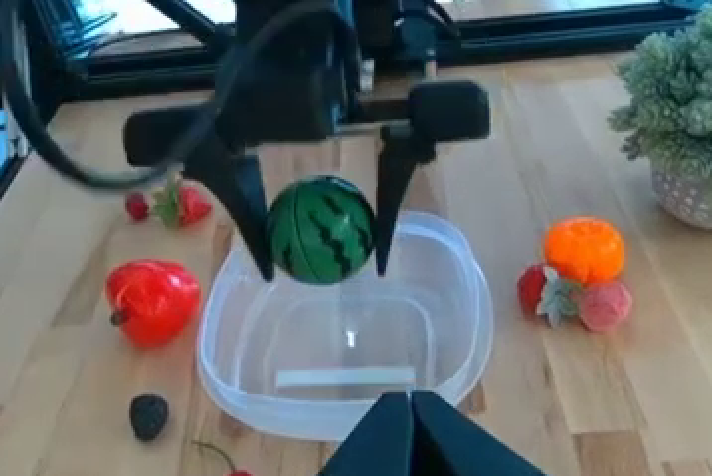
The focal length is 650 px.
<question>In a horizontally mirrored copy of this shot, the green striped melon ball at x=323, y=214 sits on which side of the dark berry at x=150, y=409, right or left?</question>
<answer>Left.</answer>
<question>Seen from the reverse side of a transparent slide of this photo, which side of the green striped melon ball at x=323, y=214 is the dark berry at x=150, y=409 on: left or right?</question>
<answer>Right.</answer>
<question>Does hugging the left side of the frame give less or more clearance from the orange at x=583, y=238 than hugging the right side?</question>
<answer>More.</answer>
